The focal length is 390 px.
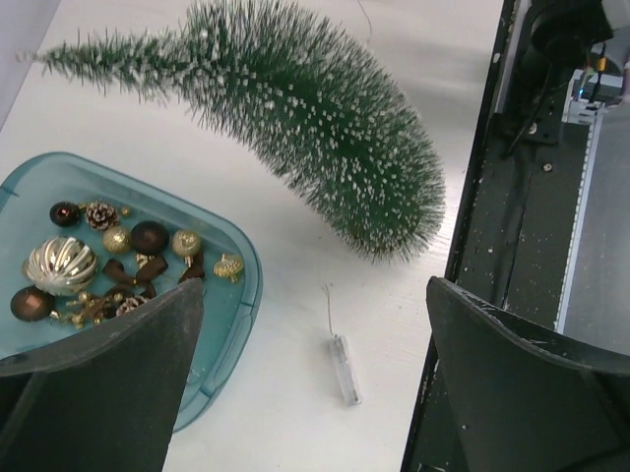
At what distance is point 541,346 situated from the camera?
0.081 metres

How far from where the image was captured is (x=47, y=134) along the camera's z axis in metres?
0.589

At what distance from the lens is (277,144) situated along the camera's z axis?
21.6 cm

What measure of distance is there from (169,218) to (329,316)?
0.250 meters

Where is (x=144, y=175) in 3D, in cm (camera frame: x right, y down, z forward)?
(-25.1, -9.1, 55.2)

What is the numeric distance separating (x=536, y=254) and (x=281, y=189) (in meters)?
0.331

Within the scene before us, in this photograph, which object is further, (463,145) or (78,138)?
(78,138)

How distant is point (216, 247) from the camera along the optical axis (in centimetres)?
51.2

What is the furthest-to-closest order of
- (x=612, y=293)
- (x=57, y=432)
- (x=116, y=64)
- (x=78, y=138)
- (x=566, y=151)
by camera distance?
(x=78, y=138)
(x=566, y=151)
(x=612, y=293)
(x=116, y=64)
(x=57, y=432)

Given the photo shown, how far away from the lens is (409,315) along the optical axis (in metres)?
0.468

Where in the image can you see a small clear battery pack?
(346, 369)

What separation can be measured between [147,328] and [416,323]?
408 mm

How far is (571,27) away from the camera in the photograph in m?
0.390

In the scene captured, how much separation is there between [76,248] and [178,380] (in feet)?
1.466

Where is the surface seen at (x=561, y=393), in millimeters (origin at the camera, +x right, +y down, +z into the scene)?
(43, 27, 67)

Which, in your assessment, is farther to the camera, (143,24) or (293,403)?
(143,24)

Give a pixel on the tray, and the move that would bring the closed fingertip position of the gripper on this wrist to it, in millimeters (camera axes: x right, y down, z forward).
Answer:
(245,285), offset (-77, 33, 265)

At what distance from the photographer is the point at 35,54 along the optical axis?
62.0cm

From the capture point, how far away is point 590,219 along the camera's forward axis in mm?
463
